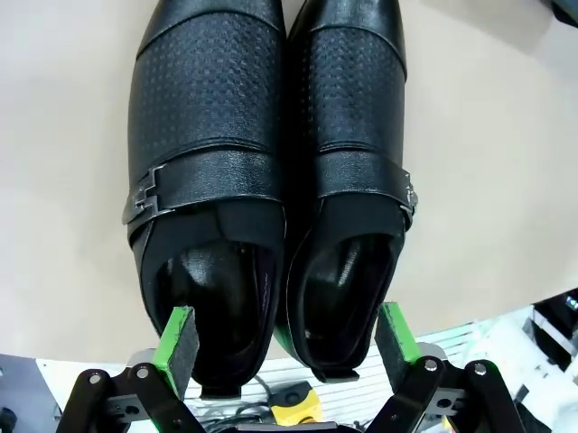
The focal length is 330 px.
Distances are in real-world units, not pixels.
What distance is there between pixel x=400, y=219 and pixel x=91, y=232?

About 20.2 cm apart.

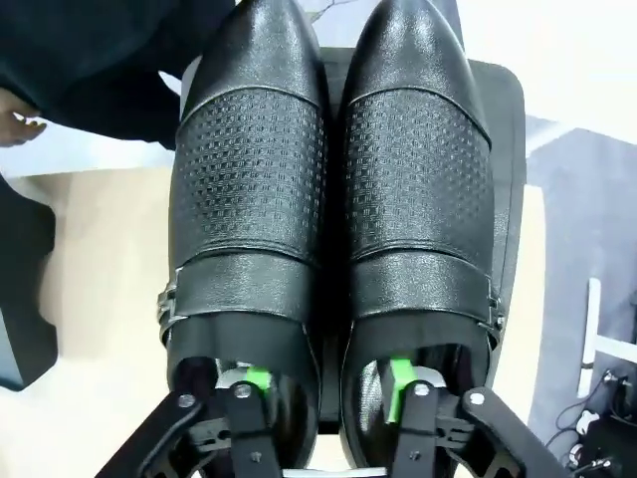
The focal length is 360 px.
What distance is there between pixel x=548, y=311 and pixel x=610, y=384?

About 53.4 cm apart.

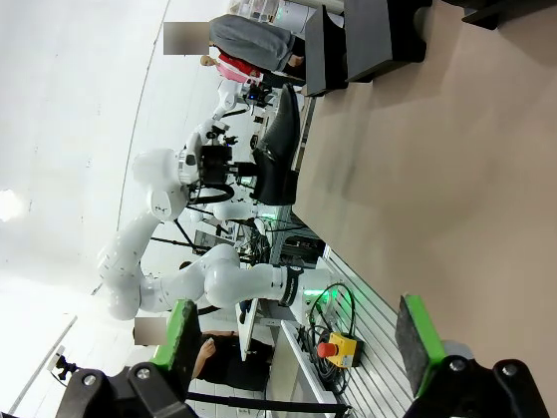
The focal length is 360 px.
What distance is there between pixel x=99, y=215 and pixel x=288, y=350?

About 398.6 cm apart.

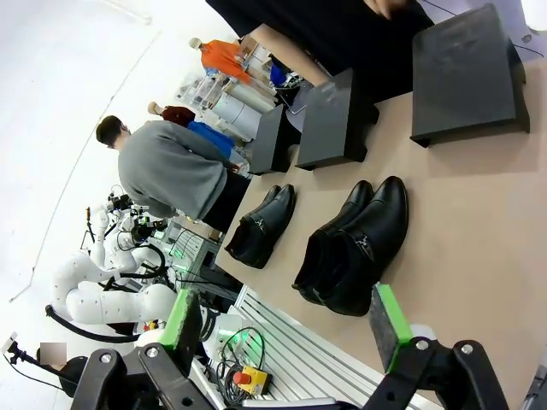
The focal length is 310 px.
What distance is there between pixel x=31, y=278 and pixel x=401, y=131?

About 488.3 cm apart.

